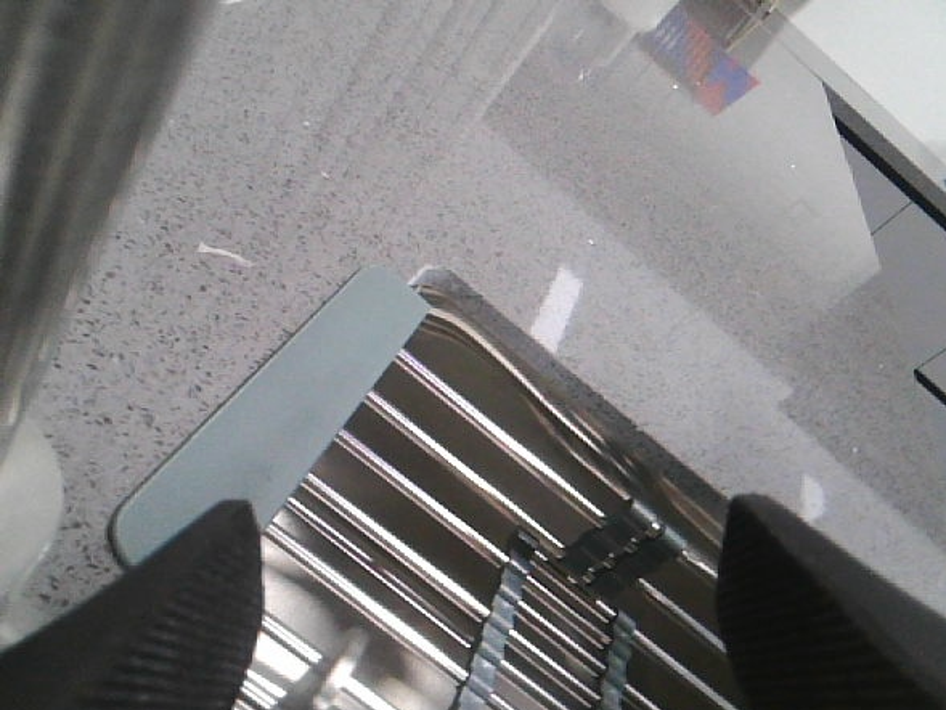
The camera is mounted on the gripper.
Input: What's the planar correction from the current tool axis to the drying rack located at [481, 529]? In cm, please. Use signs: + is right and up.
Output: [-0.4, -16.0]
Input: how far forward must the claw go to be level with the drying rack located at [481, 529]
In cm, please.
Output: 24.4
